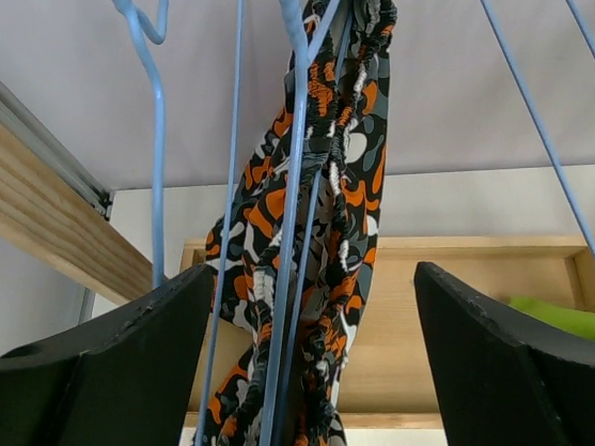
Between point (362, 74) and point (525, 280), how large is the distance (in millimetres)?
459

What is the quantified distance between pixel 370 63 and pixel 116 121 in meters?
0.394

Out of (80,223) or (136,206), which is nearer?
(80,223)

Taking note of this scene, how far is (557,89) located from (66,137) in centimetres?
65.3

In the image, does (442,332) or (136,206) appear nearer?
(442,332)

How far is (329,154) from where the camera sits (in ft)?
0.803

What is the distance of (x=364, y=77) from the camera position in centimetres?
25.9

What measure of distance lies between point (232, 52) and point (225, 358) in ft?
1.233

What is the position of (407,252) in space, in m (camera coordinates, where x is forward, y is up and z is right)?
(0.591, -0.043, 0.157)

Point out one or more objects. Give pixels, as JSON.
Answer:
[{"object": "pale blue wire hanger", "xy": [294, 166]}]

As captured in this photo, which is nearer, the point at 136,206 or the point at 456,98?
the point at 456,98

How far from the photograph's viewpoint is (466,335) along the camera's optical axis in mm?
97

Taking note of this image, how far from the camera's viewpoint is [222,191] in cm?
69.2

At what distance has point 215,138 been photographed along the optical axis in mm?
588

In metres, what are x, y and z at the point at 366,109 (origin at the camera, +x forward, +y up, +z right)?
(0.301, 0.082, 0.050)

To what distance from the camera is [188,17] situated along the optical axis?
41.2 centimetres

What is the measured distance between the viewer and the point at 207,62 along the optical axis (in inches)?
18.25

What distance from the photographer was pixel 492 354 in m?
0.082
